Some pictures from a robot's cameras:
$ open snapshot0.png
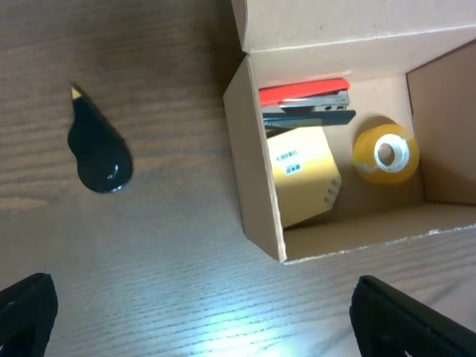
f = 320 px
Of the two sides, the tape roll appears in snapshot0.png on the right.
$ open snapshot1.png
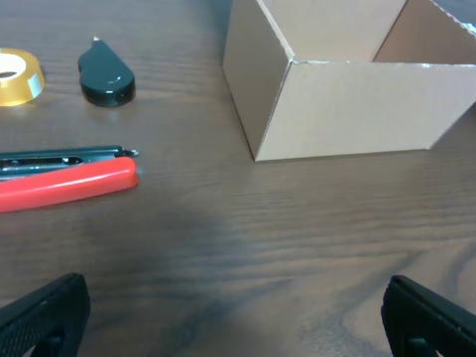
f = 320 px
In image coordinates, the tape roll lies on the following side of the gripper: left.
